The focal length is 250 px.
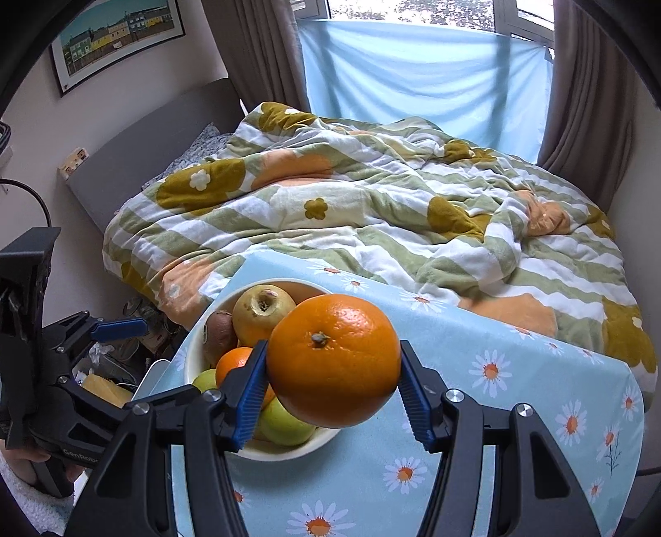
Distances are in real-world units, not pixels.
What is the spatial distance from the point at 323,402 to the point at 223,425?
0.04 m

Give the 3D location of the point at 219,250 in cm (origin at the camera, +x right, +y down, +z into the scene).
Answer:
(-31.7, -9.0, 67.3)

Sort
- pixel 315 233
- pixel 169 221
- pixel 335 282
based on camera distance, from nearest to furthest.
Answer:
1. pixel 335 282
2. pixel 315 233
3. pixel 169 221

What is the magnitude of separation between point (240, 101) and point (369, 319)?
1.66 metres

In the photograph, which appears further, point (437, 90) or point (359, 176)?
point (437, 90)

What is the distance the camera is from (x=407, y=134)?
0.89 meters

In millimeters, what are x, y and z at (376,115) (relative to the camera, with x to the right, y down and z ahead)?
(251, -924, 1173)

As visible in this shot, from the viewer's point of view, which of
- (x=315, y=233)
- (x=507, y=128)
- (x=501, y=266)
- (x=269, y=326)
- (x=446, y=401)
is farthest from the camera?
(x=507, y=128)

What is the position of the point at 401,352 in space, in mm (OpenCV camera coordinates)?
(29, 30, 101)

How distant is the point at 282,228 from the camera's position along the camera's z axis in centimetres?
68.8

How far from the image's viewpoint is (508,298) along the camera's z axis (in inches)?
17.56

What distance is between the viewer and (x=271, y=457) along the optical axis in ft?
0.59

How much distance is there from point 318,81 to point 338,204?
106.3 cm

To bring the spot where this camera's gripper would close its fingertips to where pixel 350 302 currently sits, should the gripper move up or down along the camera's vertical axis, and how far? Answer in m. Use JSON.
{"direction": "up", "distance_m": 0.028}

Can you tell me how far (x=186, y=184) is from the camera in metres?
0.71

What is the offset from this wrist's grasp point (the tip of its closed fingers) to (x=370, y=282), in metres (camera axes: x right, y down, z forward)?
(0.052, -0.036, 0.208)

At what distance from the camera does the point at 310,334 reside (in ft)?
0.30

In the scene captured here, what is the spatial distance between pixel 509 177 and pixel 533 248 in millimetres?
322

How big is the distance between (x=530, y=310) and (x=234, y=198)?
88.2 cm

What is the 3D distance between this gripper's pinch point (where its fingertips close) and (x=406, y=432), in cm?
15.2

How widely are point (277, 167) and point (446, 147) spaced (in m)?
0.65

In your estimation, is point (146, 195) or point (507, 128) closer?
point (146, 195)

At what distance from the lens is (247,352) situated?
0.20 metres

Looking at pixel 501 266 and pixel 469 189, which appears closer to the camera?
pixel 501 266

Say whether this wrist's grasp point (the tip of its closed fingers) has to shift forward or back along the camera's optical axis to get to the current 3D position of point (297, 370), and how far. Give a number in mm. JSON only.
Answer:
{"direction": "back", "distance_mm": 42}

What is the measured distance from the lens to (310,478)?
19.0cm

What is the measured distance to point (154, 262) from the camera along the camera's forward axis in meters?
0.67
